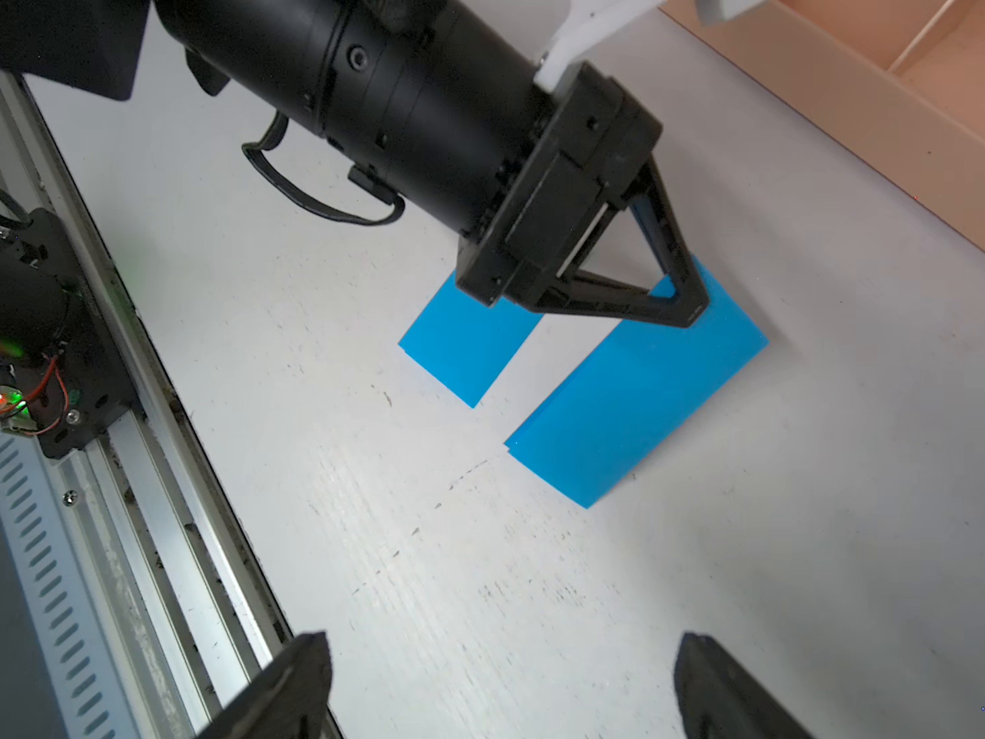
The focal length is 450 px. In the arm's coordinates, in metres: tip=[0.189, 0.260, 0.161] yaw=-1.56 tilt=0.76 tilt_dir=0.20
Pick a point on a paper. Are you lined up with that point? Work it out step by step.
Paper: at (636, 393)
Going straight down, the gripper lands at: (547, 588)
Offset right in the image ~ 0.047 m
Offset up in the image ~ 0.084 m
Image right, in the arm's axes = (cos(yaw), sin(yaw)) = (cos(-1.56), sin(-1.56)) = (0.011, -1.000)
Image up, in the arm's axes = (-sin(yaw), cos(yaw)) = (1.000, 0.011)
Move = offset right * image right + offset up * image up = 0.047 * (0.011, -1.000) + 0.084 * (1.000, 0.011) = (0.085, -0.046) m
Goal = tip + move = (0.189, 0.260) + (0.085, -0.046) = (0.274, 0.214) m
Length of the move = sqrt(0.085**2 + (-0.046)**2) = 0.097 m
Lined up (within 0.02 m)? 0.097 >= 0.02, so no
